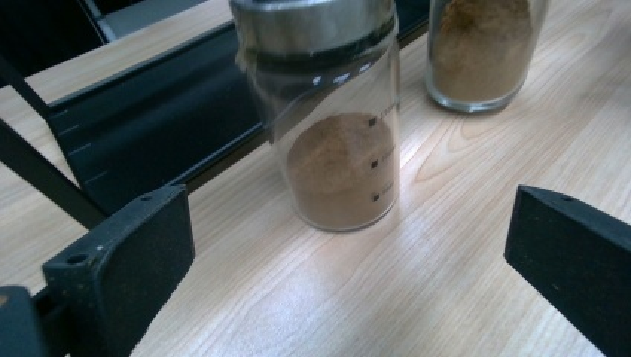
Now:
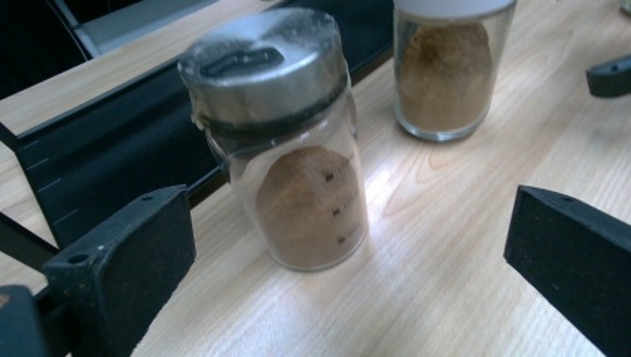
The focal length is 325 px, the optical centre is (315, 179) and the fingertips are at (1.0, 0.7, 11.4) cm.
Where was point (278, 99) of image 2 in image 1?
[329, 27]
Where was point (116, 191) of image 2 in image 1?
[145, 155]
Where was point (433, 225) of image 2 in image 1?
[466, 191]
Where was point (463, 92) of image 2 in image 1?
[500, 58]
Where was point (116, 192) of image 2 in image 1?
[145, 156]
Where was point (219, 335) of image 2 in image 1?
[248, 289]
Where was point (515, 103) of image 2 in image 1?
[551, 77]
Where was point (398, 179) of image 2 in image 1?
[429, 147]
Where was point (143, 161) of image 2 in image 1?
[171, 128]
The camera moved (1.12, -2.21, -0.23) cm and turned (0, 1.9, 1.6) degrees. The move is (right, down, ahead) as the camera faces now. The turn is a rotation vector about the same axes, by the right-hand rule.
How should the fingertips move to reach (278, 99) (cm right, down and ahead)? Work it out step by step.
Match in image 1: (329, 27)
Lens distortion: small
Without the rotation = (329, 27) rotated by (0, -1.9, -1.6) degrees = (314, 27)
Shift in y = 27 - 99 = -72 px
Pixels from centre = 27 - 179 = -152 px
Depth = (focal length * move down - pixels from centre * move ahead) / shift = (325 * (-2.21) - (-152) * (-0.23)) / (-72) = (-718.25 - 34.96) / (-72) = -753.21 / (-72) = 10.5 cm
Right of the camera = (x - centre x) * depth / focal length = (278 - 315) * 10.5 / 325 = -1.2 cm
Down from the camera = (y - centre y) * depth / focal length = (99 - 179) * 10.5 / 325 = -2.6 cm
From the fingertips = (right, down, depth) - fingertips = (-1.2, -2.6, 10.5) - (1.0, 0.7, 11.4) = (-2.2, -3.3, -0.9) cm
Between the fingers? no
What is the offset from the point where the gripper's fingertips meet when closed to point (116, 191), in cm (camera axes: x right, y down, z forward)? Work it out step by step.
Match in image 1: (145, 155)
Lens distortion: small
Without the rotation = (145, 155) rotated by (0, -1.9, -1.6) degrees = (130, 160)
Shift in y = 160 - 191 = -31 px
Pixels from centre = 160 - 179 = -19 px
Depth = (focal length * move down - pixels from centre * move ahead) / shift = (325 * (-2.21) - (-19) * (-0.23)) / (-31) = (-718.25 - 4.37) / (-31) = -722.62 / (-31) = 23.3 cm
Right of the camera = (x - centre x) * depth / focal length = (116 - 315) * 23.3 / 325 = -14.3 cm
Down from the camera = (y - centre y) * depth / focal length = (191 - 179) * 23.3 / 325 = 0.9 cm
From the fingertips = (right, down, depth) - fingertips = (-14.3, 0.9, 23.3) - (1.0, 0.7, 11.4) = (-15.3, 0.2, 11.9) cm
Between the fingers? no
